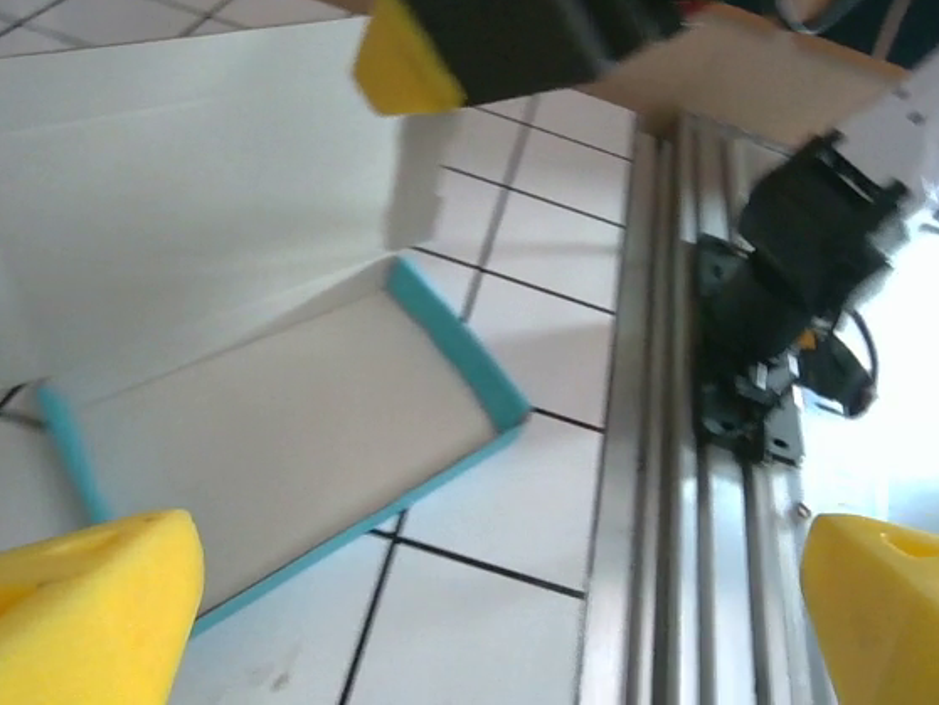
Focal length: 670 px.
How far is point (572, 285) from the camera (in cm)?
47.5
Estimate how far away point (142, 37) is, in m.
0.546
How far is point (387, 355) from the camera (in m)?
0.393
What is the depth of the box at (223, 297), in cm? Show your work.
True span ~ 22.3 cm
Opposite edges: (158, 42), (293, 572)
Span in pixels = sqrt((293 - 158)**2 + (572 - 42)**2) = 547 px
Distance from the camera = focal length * true span / span in pixels = 670 * 22.3 / 547 = 27.3 cm
